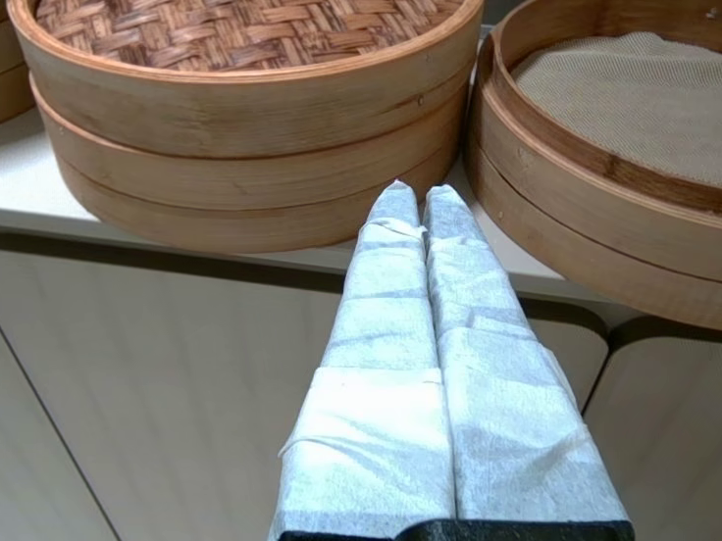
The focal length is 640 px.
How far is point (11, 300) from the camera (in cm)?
40.2
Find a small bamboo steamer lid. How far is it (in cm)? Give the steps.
Position in the image: (282, 111)
Edge pixels: (18, 32), (478, 32)
Apparent span = 478 − 18 = 460 px
True span ≈ 21.9 cm
Distance from the camera = focal length × true span ÷ apparent span = 640 × 21.9 ÷ 460 = 30.5 cm
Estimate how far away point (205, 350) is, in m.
0.400
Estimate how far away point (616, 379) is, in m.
0.363
